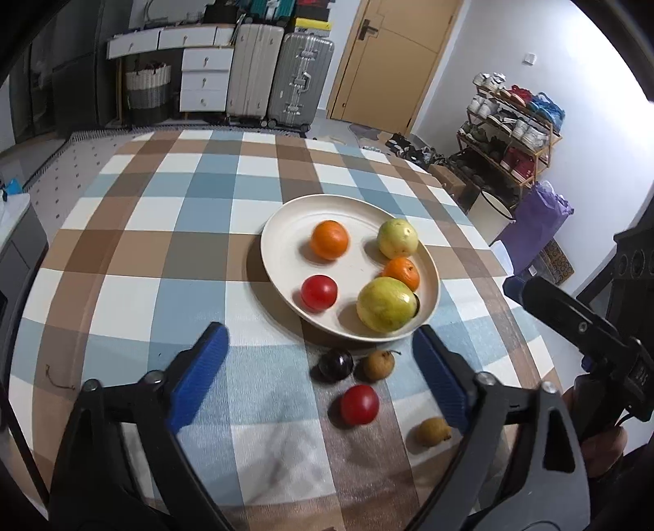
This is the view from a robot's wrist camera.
Estimate the distance between the camera and the dark plum near (336, 364). I need it in m.
0.221

Which is nearer to us in this shot, the small brown fruit near (379, 364) or the surface at (347, 61)?
small brown fruit near (379, 364)

Which has the larger distance to the camera, the cream plate near (282, 245) or the red tomato near (360, 404)?
cream plate

Which is at less depth: the surface at (503, 182) or the surface at (423, 133)?
surface at (503, 182)

The cream plate near (282, 245) to the red tomato near (360, 404), how far? I need it in m.
0.215

How far off is the surface at (184, 130) from the small brown fruit near (379, 364)? I need it in m.
0.654

Quick one: depth of the surface at (184, 130)? I need it in m.
0.516

